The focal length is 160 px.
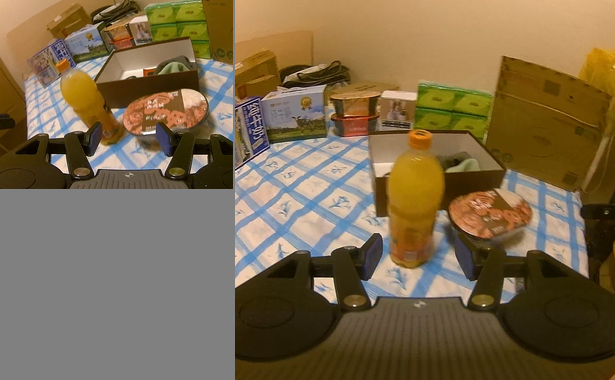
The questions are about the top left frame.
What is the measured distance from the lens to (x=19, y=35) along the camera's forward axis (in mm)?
1450

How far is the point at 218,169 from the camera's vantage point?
0.052 metres

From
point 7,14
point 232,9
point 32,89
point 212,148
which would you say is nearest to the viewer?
point 212,148

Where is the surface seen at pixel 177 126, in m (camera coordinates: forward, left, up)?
(0.323, -0.129, -0.069)

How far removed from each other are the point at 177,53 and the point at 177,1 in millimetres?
226

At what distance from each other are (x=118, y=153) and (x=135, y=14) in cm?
135.0

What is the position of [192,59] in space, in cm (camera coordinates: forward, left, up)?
(60.1, -31.1, 14.3)

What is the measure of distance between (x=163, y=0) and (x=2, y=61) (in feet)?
5.950

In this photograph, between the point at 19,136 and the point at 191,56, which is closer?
the point at 191,56

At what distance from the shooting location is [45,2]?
1.468 m

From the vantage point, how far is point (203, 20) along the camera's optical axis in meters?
0.503

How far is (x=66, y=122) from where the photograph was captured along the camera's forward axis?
0.635 metres

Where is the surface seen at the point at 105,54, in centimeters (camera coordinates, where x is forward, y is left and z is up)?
(101.9, 7.2, 25.4)

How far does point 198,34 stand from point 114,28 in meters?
0.476

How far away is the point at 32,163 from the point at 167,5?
0.680 m

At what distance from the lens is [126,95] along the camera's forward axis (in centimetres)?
51.9

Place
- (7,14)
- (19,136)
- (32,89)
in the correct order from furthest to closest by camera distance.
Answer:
(19,136)
(7,14)
(32,89)

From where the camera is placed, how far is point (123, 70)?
2.490ft

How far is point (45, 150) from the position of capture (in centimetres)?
7.4

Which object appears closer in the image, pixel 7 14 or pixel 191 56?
pixel 191 56

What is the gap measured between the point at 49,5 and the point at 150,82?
1.665m

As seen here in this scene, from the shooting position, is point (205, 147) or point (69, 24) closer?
point (205, 147)

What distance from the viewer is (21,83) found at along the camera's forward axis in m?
1.697
